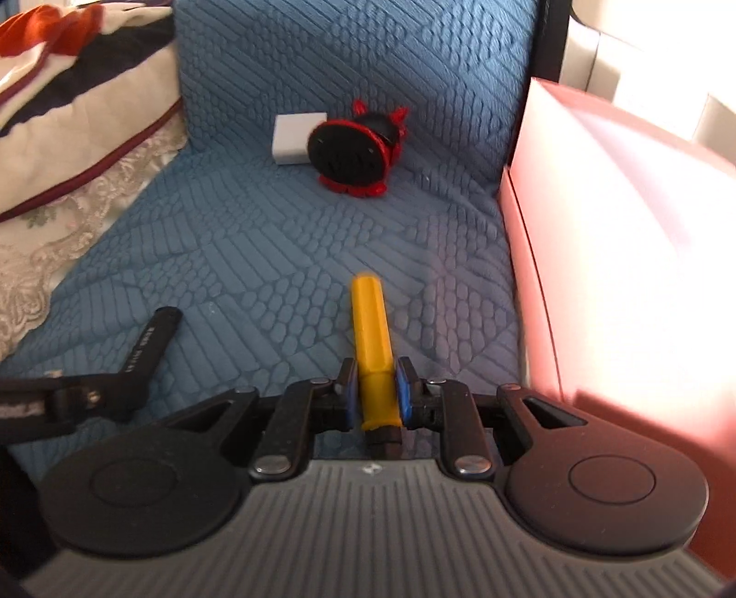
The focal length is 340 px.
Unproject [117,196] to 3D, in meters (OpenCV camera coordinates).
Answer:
(-0.255, -0.085, 0.260)

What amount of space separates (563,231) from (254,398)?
166 mm

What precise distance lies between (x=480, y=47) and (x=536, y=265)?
0.187 m

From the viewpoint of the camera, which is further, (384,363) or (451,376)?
(451,376)

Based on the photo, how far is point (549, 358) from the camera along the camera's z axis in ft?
0.518

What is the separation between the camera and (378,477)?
2.11 inches

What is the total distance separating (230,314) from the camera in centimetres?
20.0

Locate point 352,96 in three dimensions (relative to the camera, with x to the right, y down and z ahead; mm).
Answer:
(-21, -180, 297)

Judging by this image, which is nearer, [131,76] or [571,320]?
[571,320]

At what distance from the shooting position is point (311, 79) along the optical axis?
0.951 ft

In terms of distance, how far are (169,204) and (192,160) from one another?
0.259 ft

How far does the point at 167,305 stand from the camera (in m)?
0.201

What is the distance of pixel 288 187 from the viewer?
0.295 metres

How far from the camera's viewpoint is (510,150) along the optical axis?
0.275 m

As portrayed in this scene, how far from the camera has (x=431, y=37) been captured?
233mm

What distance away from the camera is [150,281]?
21.4 centimetres

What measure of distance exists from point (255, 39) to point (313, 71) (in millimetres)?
72

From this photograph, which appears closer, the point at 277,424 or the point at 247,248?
the point at 277,424

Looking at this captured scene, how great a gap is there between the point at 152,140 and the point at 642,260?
409 mm

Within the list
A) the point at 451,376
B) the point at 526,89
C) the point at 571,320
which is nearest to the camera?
the point at 571,320

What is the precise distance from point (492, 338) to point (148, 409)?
0.207 meters

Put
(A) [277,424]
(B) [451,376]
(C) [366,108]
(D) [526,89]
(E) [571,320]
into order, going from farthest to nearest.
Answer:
1. (C) [366,108]
2. (D) [526,89]
3. (B) [451,376]
4. (E) [571,320]
5. (A) [277,424]

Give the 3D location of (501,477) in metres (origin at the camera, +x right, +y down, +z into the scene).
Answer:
(0.024, 0.036, 0.052)
